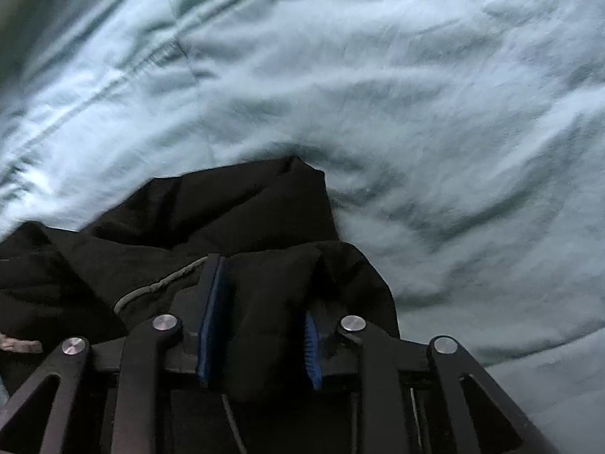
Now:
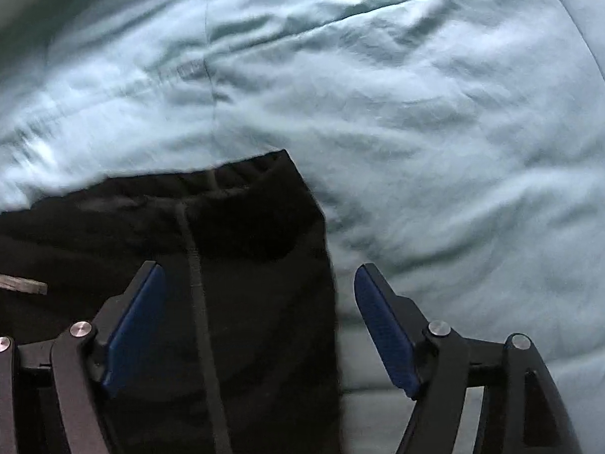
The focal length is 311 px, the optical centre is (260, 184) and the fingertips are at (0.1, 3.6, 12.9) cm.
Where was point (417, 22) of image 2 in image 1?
out of view
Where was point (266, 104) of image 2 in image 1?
[253, 69]
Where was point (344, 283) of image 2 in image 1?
[383, 265]
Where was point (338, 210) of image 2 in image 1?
[366, 176]
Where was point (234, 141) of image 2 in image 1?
[227, 120]
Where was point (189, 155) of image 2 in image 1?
[181, 147]
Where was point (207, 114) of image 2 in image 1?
[191, 97]
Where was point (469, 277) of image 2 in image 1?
[529, 232]
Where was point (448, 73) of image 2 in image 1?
out of view
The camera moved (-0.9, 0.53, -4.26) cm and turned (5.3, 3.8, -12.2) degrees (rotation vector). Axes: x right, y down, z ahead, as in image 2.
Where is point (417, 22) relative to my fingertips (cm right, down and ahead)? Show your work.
Match in image 1: out of view, so can't triangulate
Depth by eye: about 22.0 cm
Right of the camera: about 13.8 cm
Down from the camera: about -14.2 cm
Offset = (right, down, depth) - fingertips = (13.8, -14.2, 22.0) - (0.1, 3.6, 12.9) = (13.7, -17.8, 9.1) cm
Between the fingers? no
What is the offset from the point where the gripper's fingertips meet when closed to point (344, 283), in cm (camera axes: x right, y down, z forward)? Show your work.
Match in image 1: (383, 265)
Lens distortion: small
With the camera's turn undone = (383, 265) rotated by (-5.3, -3.8, 12.2) degrees = (340, 317)
Parallax in y = 317 - 283 = 34 px
Pixels from centre = 317 - 184 = 133 px
Depth = (focal length * move down - pixels from centre * move ahead) / parallax = (311 * 0.53 - 133 * (-4.26)) / 34 = (164.83 - (-566.58)) / 34 = 731.41 / 34 = 21.5 cm
Right of the camera: about 6.2 cm
Down from the camera: about 7.3 cm
Offset = (right, down, depth) - fingertips = (6.2, 7.3, 21.5) - (0.1, 3.6, 12.9) = (6.1, 3.7, 8.6) cm
Between the fingers? no
